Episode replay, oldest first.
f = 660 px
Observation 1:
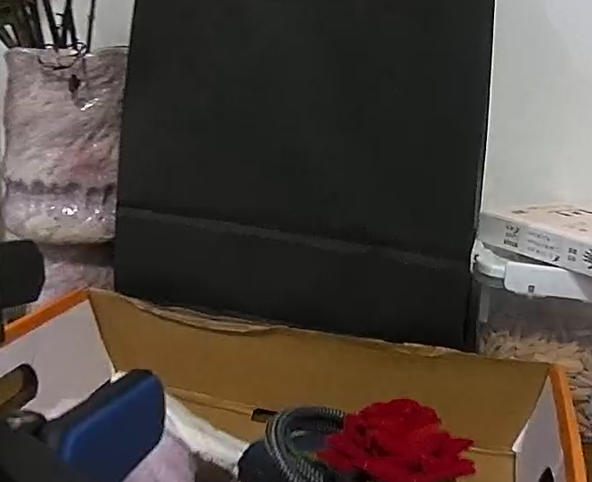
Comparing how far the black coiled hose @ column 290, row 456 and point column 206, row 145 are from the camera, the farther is point column 206, row 145.
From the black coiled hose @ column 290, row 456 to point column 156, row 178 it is 10.0 inches.
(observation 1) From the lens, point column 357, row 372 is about 16.2 inches away.
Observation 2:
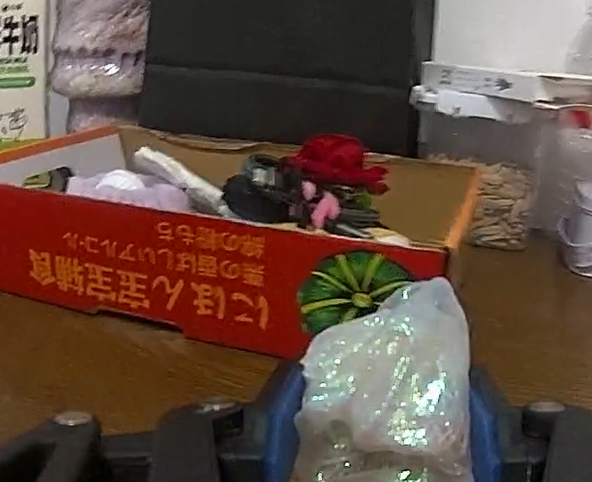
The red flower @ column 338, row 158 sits 14.3 inches from the camera.
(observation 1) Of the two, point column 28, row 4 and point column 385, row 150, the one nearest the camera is point column 385, row 150.
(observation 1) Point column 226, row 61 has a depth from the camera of 16.7 inches.
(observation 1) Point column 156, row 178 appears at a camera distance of 18.0 inches.
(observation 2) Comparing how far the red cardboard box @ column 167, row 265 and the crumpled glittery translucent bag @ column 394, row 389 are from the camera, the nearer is the crumpled glittery translucent bag.
